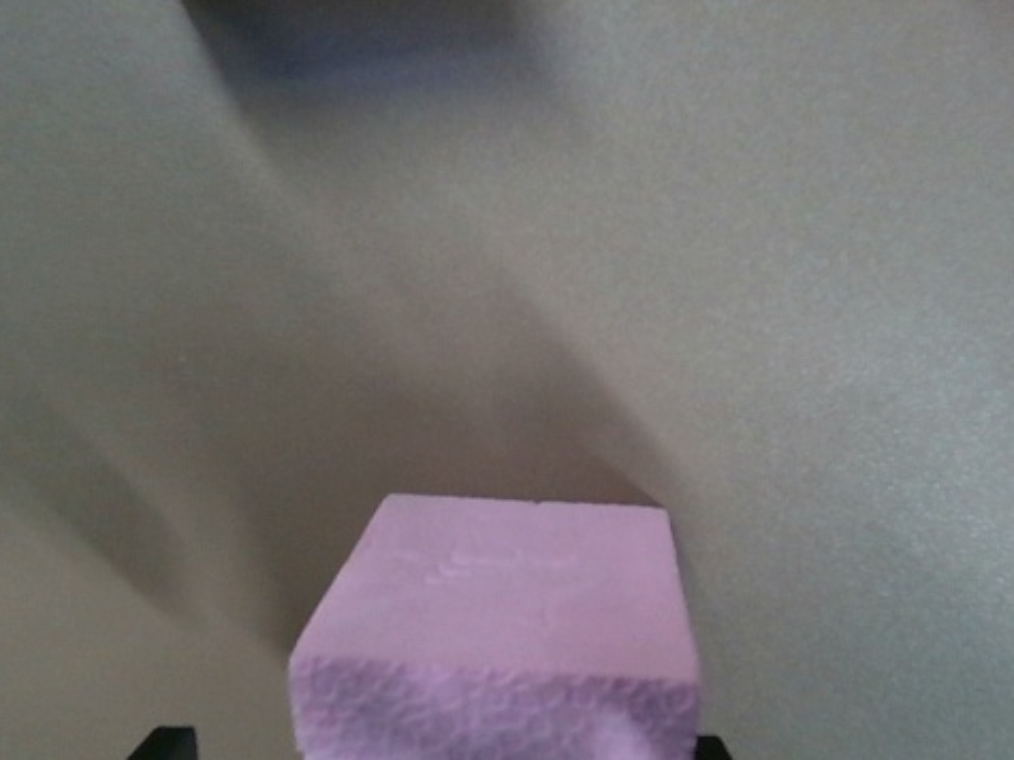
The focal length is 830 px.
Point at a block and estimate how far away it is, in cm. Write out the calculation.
Location: (496, 658)
Opposite edges: (295, 731), (694, 731)
Apparent size = 694 - 295 = 399 px
True size ~ 5.8 cm
Distance = focal length * true size / apparent size = 830 * 5.8 / 399 = 12.1 cm
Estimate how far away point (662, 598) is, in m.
0.136
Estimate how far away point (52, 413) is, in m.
0.179
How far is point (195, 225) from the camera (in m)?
0.163
